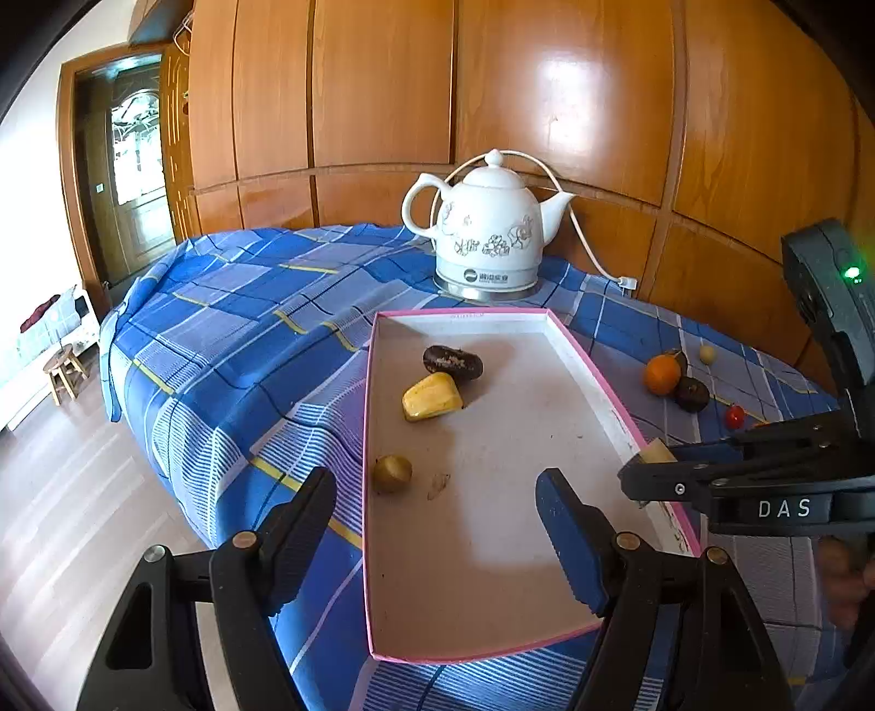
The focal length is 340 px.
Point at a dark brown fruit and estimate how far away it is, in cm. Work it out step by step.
Pixel: (438, 359)
Endpoints: (423, 354), (482, 373)
Size in pixels = sqrt((482 - 423)^2 + (373 - 354)^2) = 62 px
Actual size: about 4.9 cm
Distance = focal length * actual size / size in pixels = 340 * 4.9 / 62 = 26.9 cm
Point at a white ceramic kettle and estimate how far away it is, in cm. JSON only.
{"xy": [490, 235], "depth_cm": 37.7}
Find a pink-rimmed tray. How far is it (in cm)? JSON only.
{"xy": [463, 571], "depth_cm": 16.5}
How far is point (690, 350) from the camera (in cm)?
36.8
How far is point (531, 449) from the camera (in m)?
0.235
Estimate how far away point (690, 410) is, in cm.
27.4
